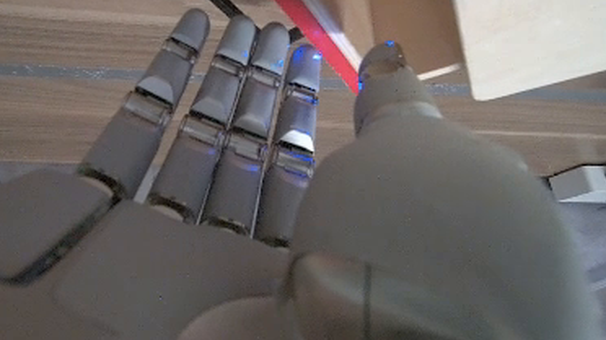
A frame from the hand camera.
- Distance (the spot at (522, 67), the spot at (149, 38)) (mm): 262
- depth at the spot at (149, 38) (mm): 288
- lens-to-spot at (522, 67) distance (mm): 179
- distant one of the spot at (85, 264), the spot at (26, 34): spot at (26, 34)
